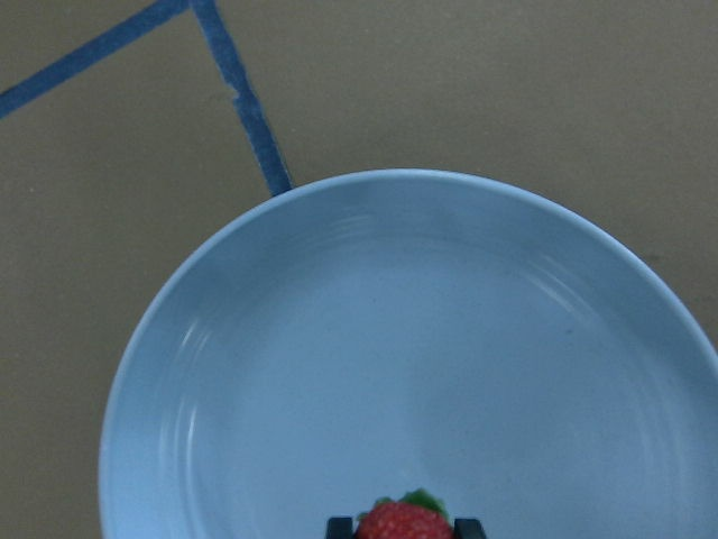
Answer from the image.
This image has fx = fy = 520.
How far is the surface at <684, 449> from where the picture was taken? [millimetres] Approx. 159 mm.
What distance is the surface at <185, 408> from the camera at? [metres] Approx. 0.19 m.
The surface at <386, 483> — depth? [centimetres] Approx. 18 cm.
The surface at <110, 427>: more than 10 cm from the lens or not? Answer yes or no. Yes.
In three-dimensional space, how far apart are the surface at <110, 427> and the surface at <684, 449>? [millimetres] Approx. 185 mm.
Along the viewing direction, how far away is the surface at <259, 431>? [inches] Approx. 7 in.
